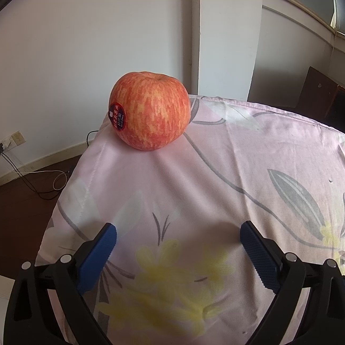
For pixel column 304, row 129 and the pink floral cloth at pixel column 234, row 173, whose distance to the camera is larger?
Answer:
pixel column 304, row 129
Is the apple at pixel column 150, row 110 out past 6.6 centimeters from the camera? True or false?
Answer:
true
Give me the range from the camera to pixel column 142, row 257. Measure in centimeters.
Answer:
10.3 centimeters
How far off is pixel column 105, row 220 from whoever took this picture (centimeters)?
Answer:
12.0 centimeters
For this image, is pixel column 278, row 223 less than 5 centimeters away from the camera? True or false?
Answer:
false
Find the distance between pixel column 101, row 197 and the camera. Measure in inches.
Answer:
5.2 inches
